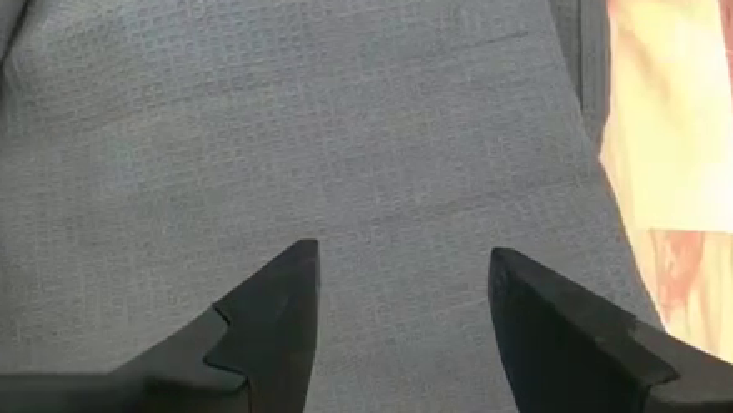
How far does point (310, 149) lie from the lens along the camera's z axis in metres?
0.20

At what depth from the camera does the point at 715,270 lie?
20.5 cm

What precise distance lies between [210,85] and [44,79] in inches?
2.43

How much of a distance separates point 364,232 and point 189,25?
0.11m

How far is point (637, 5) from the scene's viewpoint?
0.745 feet

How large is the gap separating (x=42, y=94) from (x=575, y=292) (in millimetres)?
197

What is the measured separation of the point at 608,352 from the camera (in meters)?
0.07

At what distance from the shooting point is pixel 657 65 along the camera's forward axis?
0.22 meters

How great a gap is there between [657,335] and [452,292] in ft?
0.41

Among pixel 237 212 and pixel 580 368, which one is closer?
pixel 580 368

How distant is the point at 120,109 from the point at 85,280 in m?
0.06

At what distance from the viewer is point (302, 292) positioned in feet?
0.28

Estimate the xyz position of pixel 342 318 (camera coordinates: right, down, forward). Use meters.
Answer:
(-0.008, 0.038, 0.190)

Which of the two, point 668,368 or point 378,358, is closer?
point 668,368

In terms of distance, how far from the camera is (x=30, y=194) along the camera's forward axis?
189mm

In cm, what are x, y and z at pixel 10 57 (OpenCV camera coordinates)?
(-13.5, -5.6, 19.8)

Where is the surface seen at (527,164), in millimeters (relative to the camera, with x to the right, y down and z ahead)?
(61, -16, 207)

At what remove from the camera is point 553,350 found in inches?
3.18

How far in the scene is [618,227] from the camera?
205 millimetres

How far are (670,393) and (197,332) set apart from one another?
54 mm
